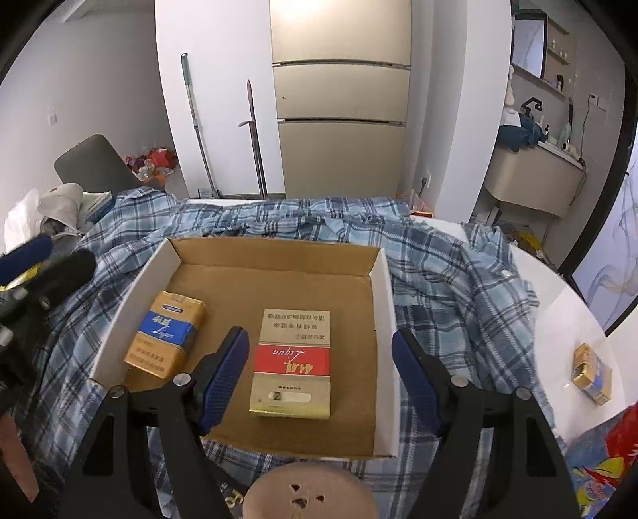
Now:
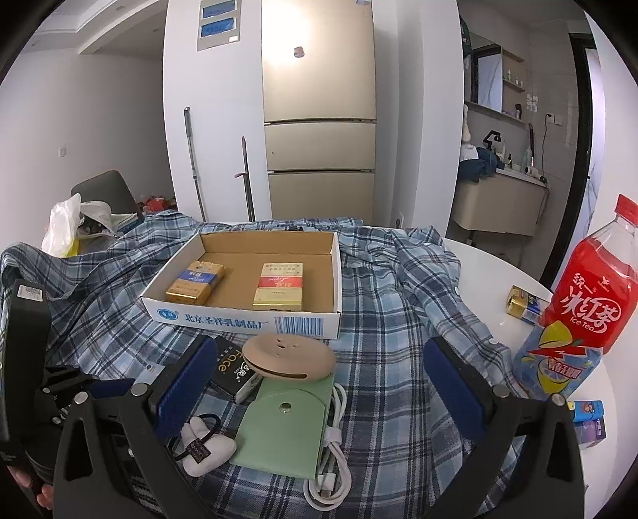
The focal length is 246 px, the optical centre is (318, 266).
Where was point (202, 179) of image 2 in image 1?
[204, 129]
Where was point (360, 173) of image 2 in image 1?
[388, 125]
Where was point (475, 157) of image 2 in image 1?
[517, 123]
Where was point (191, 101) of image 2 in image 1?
[188, 45]
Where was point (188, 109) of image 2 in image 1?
[185, 55]
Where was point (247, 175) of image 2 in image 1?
[253, 123]
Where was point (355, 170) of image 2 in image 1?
[382, 122]
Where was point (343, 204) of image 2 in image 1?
[367, 159]
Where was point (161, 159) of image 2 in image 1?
[163, 109]
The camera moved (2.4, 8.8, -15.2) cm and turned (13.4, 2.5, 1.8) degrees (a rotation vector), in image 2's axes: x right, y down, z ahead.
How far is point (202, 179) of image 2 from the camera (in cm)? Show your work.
Match in image 1: (204, 129)
Lens distortion: too large to triangulate
Estimated depth ≈ 162.2 cm
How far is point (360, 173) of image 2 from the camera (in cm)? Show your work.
Match in image 1: (388, 125)
Lens distortion: too large to triangulate
Estimated depth ≈ 110.3 cm
